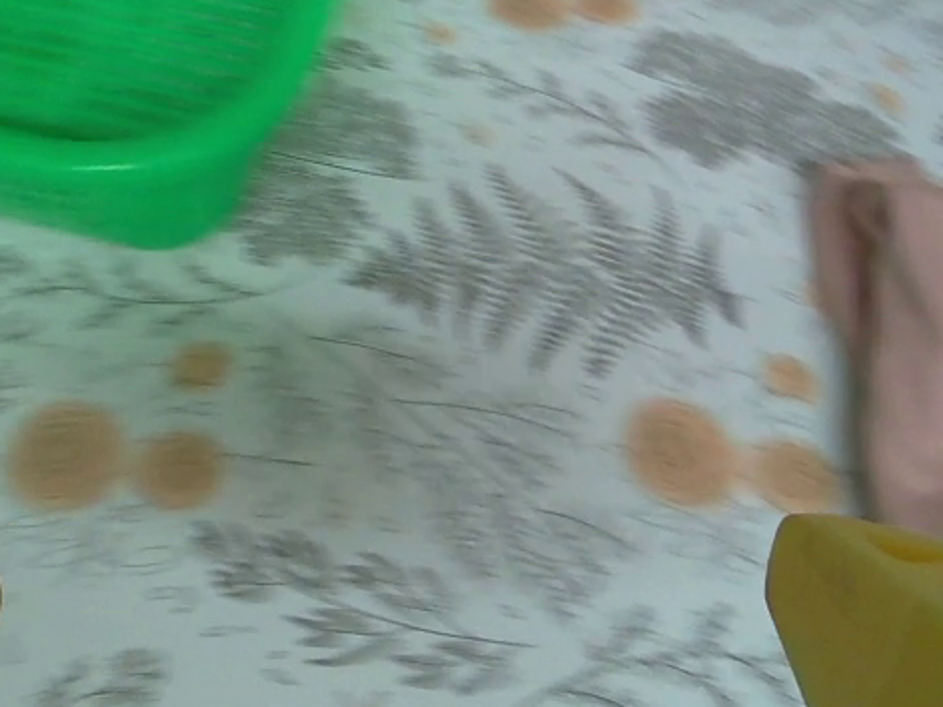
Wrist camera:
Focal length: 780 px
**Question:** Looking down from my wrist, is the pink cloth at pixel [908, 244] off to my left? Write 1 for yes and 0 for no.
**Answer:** 0

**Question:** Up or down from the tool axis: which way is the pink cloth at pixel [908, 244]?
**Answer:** down

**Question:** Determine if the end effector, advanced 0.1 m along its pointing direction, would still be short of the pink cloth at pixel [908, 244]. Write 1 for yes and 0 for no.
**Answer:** 1

